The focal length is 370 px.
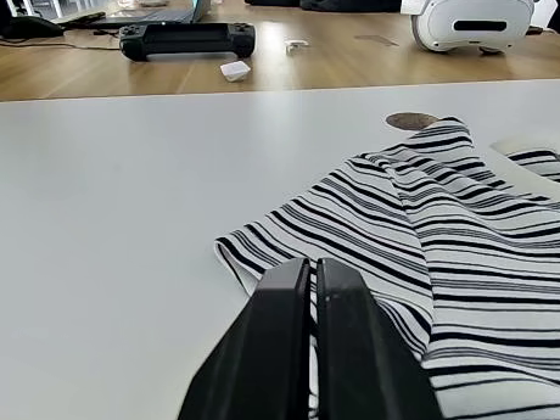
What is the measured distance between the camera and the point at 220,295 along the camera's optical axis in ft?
0.565

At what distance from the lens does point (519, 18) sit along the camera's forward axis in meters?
0.554

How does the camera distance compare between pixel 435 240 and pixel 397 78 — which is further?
pixel 397 78

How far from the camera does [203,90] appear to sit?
0.453m

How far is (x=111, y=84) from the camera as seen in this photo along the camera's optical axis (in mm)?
482

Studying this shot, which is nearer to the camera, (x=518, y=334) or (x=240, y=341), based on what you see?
(x=240, y=341)

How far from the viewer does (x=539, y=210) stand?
20.7cm

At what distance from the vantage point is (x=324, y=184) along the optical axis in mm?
246

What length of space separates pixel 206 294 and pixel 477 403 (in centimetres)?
12.1

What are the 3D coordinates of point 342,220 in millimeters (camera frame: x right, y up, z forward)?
(36, -6, 209)

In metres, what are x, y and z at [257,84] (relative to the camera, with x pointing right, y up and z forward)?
(-0.025, 0.149, 0.469)

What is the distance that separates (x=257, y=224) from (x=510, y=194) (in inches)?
6.33

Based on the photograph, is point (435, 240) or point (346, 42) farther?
point (346, 42)

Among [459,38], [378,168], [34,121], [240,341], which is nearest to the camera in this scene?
[240,341]

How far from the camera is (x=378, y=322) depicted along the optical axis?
0.063 m

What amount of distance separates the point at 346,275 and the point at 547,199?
0.206 meters

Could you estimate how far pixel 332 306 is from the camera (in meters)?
0.068

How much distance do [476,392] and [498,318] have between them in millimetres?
46

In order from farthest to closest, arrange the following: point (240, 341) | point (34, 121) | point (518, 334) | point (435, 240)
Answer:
point (34, 121) > point (435, 240) > point (518, 334) > point (240, 341)

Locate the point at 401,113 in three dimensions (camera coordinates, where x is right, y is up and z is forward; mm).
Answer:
(120, 94, 363)

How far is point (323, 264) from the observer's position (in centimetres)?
8.7

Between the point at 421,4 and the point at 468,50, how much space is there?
0.345 ft

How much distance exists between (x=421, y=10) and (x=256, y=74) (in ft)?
0.995
